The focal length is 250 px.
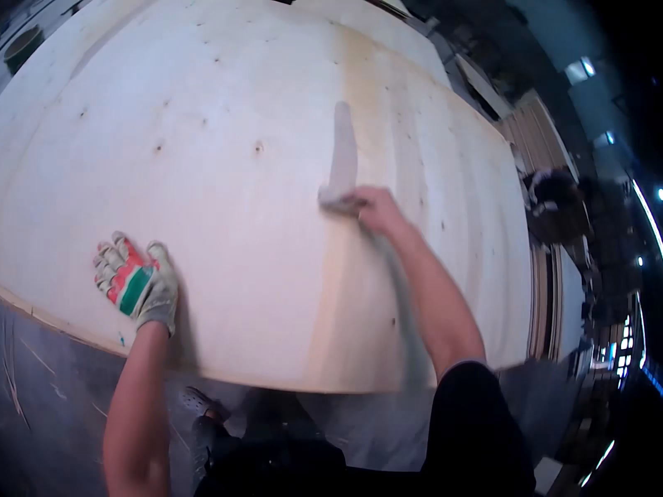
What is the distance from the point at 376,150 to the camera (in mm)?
642

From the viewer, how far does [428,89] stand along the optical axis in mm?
886

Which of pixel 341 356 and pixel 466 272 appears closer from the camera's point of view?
pixel 341 356

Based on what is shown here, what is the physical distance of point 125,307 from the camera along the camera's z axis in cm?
31.2

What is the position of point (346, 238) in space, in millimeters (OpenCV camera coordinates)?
(32, -21, 540)

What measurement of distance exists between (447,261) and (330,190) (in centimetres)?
42.6

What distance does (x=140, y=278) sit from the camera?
318 mm

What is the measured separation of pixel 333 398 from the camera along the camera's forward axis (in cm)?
138.8

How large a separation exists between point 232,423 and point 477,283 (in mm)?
1315

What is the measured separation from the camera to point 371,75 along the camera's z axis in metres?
0.732

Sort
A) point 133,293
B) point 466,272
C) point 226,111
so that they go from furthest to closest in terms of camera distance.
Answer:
point 466,272
point 226,111
point 133,293

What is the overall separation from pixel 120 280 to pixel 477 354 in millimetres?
577

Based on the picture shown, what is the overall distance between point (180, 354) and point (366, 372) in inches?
15.29

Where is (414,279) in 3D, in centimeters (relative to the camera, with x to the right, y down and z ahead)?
(13.6, 5.0, 40.0)

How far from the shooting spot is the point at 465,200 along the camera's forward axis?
789mm

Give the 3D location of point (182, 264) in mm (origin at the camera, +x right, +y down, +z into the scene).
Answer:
(-263, 28, 394)

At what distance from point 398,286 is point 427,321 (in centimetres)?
22.5

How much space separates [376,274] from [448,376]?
1.047 ft

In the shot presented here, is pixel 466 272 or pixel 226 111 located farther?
pixel 466 272

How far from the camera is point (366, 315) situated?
53.6 centimetres

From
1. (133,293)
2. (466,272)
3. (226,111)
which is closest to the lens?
(133,293)

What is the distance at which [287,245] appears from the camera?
47.4cm
